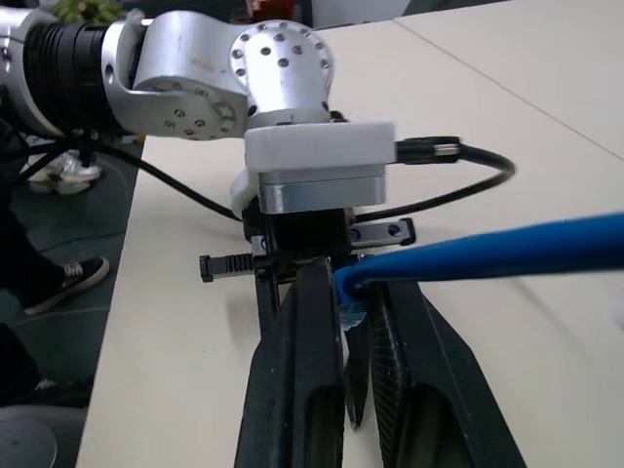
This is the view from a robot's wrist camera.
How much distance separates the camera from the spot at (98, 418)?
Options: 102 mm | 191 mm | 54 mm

191 mm

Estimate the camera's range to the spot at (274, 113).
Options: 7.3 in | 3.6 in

7.3 in

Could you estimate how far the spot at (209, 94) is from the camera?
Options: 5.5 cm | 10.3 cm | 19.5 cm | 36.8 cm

19.5 cm

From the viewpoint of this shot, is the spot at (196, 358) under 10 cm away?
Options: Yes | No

No

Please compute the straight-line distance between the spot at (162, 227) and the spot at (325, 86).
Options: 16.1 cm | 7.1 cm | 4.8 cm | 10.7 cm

16.1 cm

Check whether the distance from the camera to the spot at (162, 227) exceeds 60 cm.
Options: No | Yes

No

